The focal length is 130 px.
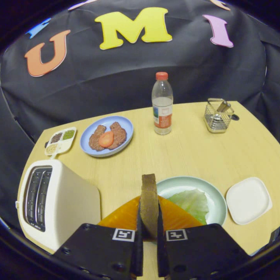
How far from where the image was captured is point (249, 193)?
202 millimetres

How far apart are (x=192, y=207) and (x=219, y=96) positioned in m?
0.778

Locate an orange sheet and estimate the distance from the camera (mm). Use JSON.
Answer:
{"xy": [122, 215], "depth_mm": 91}

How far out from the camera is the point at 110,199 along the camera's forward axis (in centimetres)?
28.5

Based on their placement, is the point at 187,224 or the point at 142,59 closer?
the point at 187,224

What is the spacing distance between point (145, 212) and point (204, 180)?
0.218 m

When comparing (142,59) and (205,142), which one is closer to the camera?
(205,142)

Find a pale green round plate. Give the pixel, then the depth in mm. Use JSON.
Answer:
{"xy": [216, 196], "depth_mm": 223}

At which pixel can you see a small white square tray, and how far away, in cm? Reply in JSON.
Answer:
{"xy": [248, 200], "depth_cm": 19.0}

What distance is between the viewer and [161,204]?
113 mm

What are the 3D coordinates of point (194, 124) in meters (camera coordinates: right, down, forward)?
(0.213, -0.071, 0.456)

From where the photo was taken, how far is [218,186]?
25.8cm

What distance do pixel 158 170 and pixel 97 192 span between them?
6.99 inches

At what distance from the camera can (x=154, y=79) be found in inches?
22.80

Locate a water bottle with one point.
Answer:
(162, 105)

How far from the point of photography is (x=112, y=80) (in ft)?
1.859

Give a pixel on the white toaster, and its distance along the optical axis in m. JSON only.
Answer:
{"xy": [60, 202], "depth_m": 0.140}

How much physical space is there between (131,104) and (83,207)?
0.623 m

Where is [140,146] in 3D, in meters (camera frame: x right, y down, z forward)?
(0.000, 0.024, 0.415)

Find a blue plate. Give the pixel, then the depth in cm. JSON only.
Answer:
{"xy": [125, 128], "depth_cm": 48.0}

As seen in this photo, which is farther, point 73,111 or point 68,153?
point 73,111

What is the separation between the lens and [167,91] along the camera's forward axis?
31.8 cm

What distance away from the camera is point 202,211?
209 mm
